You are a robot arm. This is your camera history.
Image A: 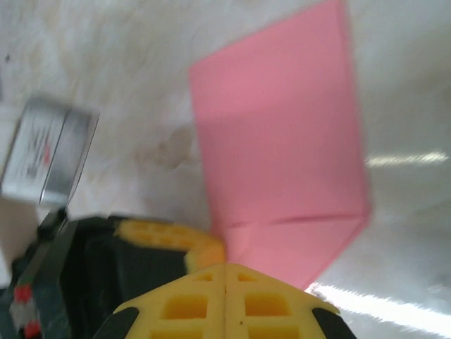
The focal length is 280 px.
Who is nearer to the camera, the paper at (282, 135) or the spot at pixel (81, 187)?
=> The paper at (282, 135).
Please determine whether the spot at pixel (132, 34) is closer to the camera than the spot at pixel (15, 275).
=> No.
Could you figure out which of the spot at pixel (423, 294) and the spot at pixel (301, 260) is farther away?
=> The spot at pixel (301, 260).
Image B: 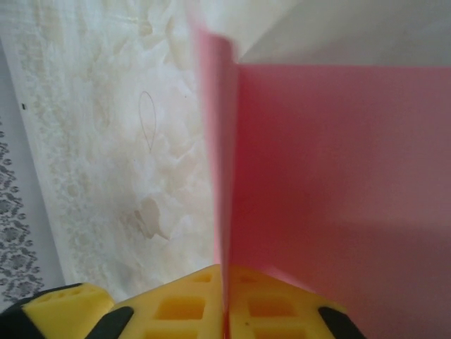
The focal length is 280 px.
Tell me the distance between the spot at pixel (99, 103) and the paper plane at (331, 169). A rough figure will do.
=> 18 cm.
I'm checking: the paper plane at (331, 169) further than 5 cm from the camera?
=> Yes.
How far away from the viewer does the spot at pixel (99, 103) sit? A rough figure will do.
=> 20 cm.
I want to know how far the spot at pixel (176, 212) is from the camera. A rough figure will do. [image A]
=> 20 cm.
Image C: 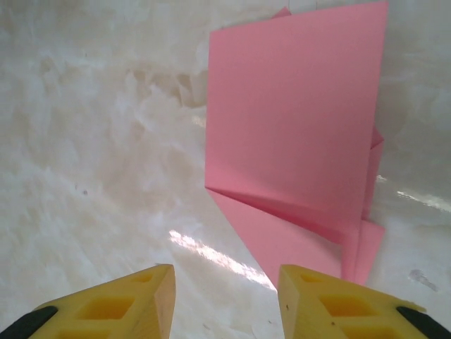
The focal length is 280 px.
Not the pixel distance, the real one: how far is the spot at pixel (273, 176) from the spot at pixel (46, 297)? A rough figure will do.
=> 23 cm.
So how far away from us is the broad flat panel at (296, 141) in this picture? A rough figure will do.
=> 16 cm.
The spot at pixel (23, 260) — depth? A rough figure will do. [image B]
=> 56 cm.
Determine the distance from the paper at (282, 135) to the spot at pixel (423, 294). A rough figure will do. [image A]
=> 9 cm.
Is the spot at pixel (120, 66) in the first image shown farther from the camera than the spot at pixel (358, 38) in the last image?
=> Yes.
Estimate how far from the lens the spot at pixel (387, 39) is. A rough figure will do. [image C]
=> 14 cm.
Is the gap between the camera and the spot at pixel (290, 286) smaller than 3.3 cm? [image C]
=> No.
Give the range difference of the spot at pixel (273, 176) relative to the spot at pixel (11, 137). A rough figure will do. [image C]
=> -8 cm.
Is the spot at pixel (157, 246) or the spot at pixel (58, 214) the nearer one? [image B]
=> The spot at pixel (157, 246).
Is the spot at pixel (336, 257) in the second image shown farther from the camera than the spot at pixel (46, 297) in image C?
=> No.
